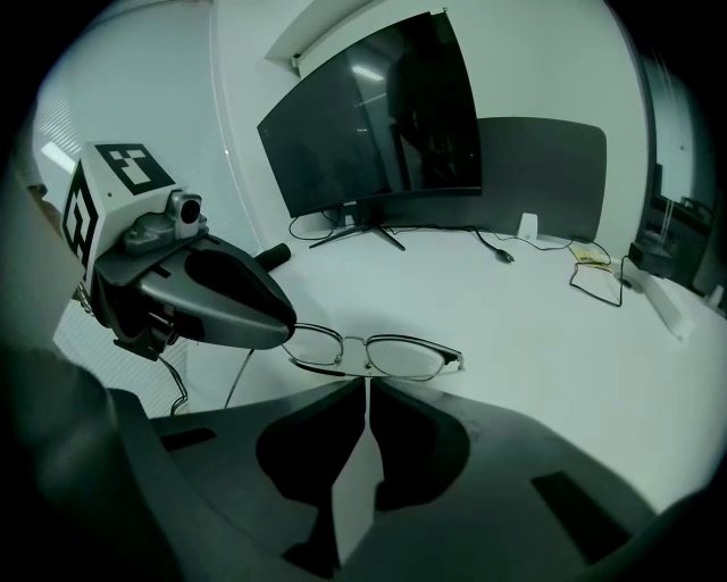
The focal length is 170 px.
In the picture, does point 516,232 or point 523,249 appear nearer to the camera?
point 523,249

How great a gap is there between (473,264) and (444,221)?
21.0 cm

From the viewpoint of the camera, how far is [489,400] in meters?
0.103

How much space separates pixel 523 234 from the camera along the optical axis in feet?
0.963

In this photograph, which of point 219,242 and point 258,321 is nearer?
point 258,321

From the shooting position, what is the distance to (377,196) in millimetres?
377

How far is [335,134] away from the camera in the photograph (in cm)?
32.0

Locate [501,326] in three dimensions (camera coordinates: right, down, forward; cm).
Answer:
(14.3, 3.5, 15.4)

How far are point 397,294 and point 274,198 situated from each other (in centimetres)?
82.3

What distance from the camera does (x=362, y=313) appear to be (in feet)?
0.741

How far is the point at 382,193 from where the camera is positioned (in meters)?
0.368

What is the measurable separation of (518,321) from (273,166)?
0.775 metres

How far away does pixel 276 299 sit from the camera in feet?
0.410

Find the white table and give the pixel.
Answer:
[546,324]

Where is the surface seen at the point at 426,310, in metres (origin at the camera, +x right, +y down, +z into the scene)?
(0.073, 0.021, 0.203)

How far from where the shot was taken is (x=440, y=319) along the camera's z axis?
7.27 inches

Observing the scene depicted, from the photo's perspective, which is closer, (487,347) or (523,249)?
(487,347)

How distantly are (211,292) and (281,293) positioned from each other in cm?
5.5
